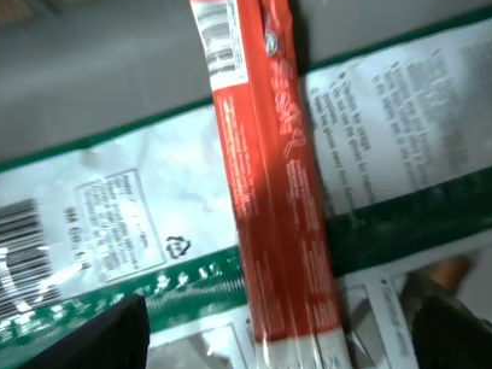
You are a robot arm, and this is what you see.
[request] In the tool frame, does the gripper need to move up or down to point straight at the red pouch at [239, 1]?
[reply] Up
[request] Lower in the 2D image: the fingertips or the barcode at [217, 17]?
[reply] The fingertips
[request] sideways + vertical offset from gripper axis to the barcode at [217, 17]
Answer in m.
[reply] 0.019 m to the left, 0.063 m up
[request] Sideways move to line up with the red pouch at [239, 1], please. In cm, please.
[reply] 1.2 cm to the left
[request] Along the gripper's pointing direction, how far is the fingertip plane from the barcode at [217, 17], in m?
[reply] 0.069 m
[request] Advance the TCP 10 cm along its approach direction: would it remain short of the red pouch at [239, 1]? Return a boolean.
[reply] False
